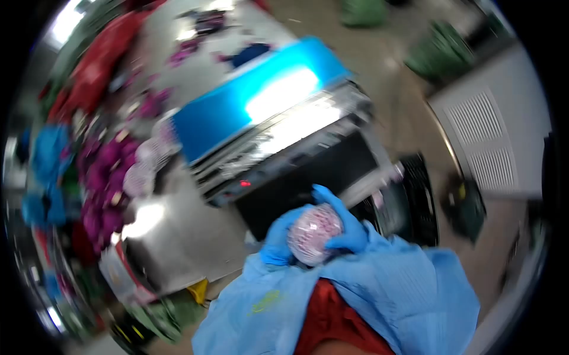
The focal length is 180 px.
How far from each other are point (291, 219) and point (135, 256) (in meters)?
0.763

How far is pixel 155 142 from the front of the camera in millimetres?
486

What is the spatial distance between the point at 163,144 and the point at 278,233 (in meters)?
0.452

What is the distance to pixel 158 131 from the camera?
48.1cm

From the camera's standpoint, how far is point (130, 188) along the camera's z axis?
0.502m

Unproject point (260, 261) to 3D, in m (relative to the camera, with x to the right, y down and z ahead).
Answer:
(-0.037, 0.171, 0.350)

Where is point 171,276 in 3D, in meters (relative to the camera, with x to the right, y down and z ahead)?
(-0.454, 0.418, 0.598)

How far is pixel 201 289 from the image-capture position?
1.107 meters

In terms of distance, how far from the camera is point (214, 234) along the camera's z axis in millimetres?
558

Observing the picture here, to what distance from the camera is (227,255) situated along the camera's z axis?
0.555 meters

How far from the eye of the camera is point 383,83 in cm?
126.6

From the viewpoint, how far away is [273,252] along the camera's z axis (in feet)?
1.148

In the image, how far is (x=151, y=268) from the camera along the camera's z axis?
1.953 ft

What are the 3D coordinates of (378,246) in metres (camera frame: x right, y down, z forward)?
(0.191, 0.130, 0.293)

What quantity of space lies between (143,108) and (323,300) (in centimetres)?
92.0
